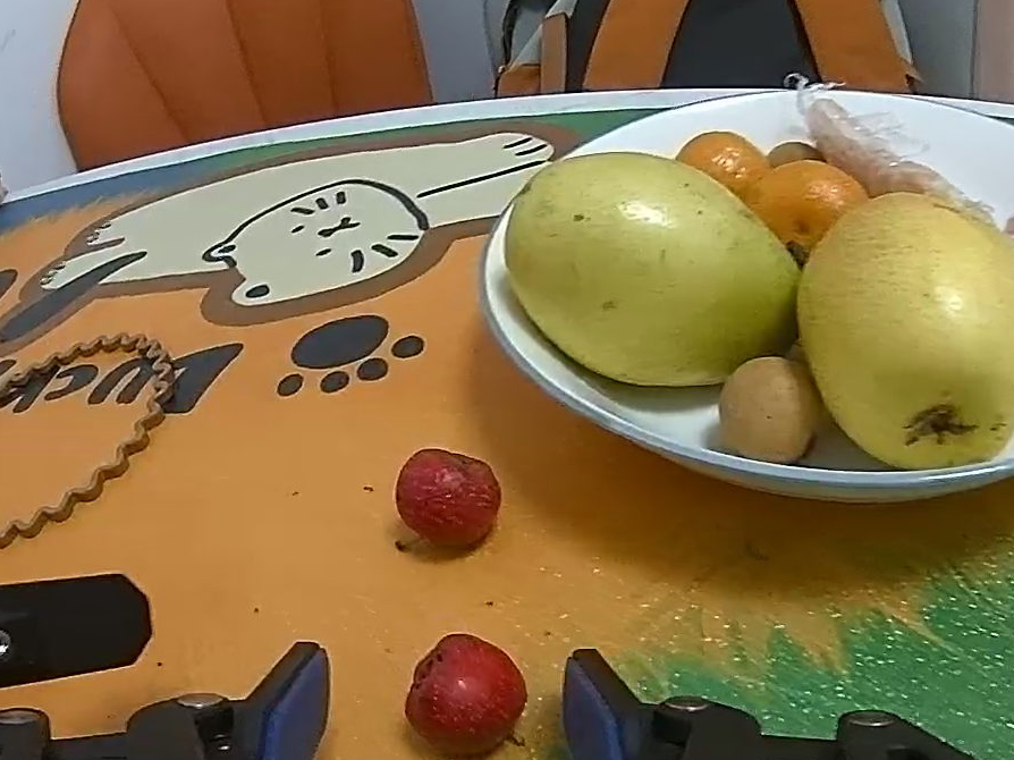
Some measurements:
I'd like to know the width of the small red fruit at <466, 697>.
A) 43 millimeters
B) 23 millimeters

B

how far is it the small tan round fruit at <769, 400> to the small red fruit at <466, 697>
A) 96 millimeters
B) 31 millimeters
C) 55 millimeters
D) 169 millimeters

A

